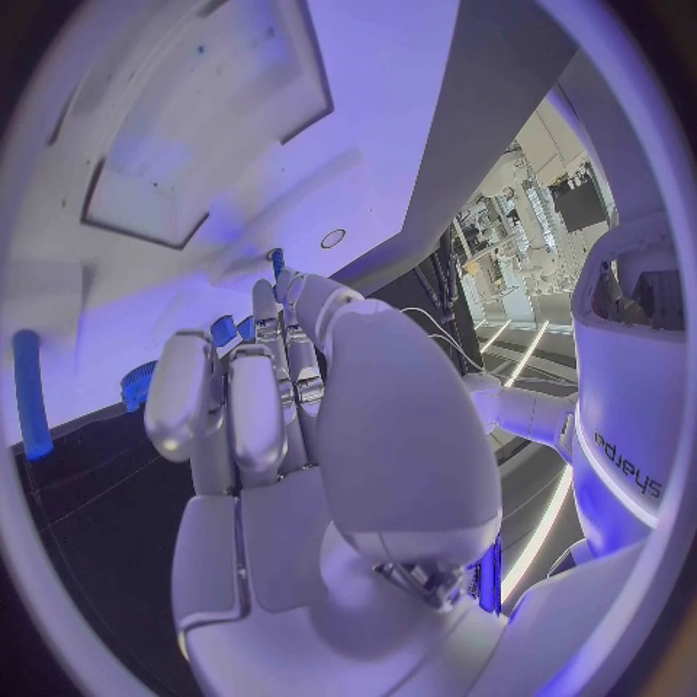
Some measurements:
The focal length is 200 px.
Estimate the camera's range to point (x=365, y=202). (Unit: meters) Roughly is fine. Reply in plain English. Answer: The camera sees point (x=365, y=202) at a depth of 0.13 m.
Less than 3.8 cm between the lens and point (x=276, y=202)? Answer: no
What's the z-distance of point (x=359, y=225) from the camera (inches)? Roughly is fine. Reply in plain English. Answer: The range from the camera to point (x=359, y=225) is 6 in.
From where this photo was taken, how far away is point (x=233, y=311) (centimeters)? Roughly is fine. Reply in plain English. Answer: Relative to the camera, point (x=233, y=311) sits at a depth of 16 cm.
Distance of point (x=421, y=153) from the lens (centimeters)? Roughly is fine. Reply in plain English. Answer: The z-distance from the camera to point (x=421, y=153) is 10 cm.
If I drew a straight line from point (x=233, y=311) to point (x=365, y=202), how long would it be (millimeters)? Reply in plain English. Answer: As the crow flies, point (x=233, y=311) to point (x=365, y=202) is 136 mm.
